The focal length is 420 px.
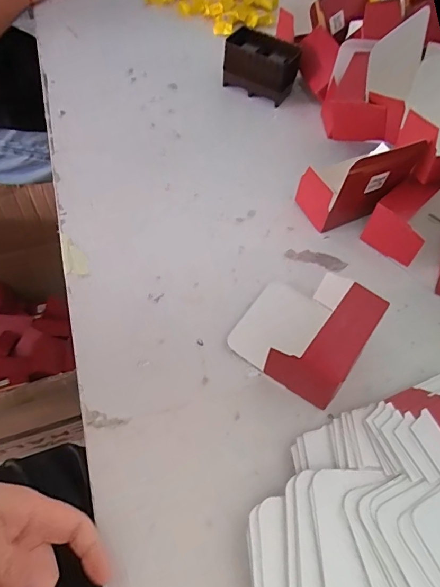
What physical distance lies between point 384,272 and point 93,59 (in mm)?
531

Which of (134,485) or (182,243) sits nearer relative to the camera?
(134,485)

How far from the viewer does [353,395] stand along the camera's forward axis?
1.214 ft

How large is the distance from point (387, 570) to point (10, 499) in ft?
0.83

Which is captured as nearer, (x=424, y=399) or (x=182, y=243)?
(x=424, y=399)

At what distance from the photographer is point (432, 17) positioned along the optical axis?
455mm

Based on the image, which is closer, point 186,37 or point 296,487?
point 296,487

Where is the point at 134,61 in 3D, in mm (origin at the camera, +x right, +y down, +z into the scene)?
(-132, -358, 645)

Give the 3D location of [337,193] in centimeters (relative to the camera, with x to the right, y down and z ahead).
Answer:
(11.7, -9.9, 41.7)

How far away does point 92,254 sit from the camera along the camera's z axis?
1.435 ft

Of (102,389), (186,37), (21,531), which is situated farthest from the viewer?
(186,37)

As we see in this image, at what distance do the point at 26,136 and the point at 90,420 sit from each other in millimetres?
695

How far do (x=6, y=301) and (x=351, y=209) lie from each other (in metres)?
0.95

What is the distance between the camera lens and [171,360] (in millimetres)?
378

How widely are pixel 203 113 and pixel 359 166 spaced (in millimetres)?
272

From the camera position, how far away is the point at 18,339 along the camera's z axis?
3.193 ft

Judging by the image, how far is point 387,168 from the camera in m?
0.41

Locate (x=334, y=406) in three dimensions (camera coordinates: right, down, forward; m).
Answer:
(0.099, 0.097, 0.362)

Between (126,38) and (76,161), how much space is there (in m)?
0.31

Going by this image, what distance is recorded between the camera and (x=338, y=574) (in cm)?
28.1

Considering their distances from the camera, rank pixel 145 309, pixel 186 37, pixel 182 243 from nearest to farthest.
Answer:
1. pixel 145 309
2. pixel 182 243
3. pixel 186 37

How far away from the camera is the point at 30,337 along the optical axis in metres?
0.95

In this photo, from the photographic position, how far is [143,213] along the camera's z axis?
0.48 meters
